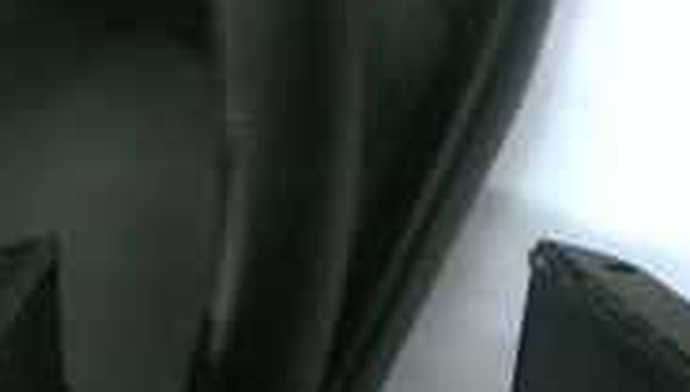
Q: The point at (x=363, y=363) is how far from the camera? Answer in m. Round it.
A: 0.13 metres
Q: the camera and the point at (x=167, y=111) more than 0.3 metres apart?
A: No
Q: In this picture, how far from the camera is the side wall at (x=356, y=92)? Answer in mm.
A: 115 millimetres
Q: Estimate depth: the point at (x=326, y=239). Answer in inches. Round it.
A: 4 inches
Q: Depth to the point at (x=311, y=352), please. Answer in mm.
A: 112 millimetres
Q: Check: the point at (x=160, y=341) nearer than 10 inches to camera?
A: Yes
